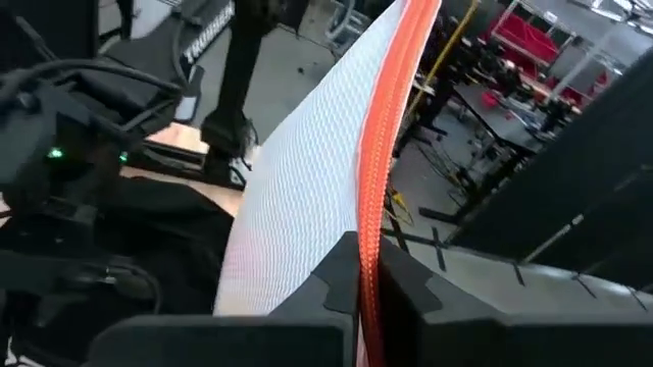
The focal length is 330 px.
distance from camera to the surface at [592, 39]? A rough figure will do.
About 339 centimeters.

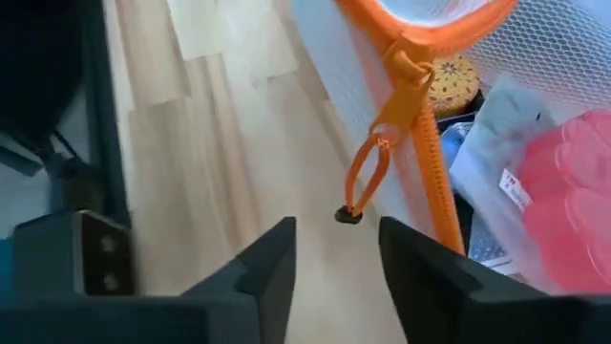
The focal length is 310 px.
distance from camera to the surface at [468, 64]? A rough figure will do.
About 19 centimeters.

